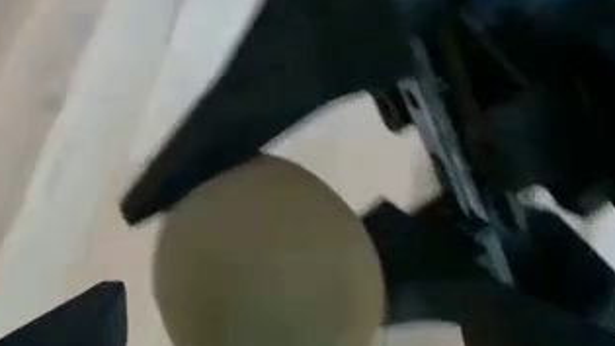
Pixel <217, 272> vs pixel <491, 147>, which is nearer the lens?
Pixel <217, 272>.
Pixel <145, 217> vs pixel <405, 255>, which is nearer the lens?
Pixel <145, 217>.
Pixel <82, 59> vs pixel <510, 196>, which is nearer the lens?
Pixel <510, 196>.
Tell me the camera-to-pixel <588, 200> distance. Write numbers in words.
One hundred sixty-one millimetres.
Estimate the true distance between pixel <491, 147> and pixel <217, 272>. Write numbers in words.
Seventy-three millimetres.
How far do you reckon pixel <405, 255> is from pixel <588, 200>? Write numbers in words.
Forty-nine millimetres.
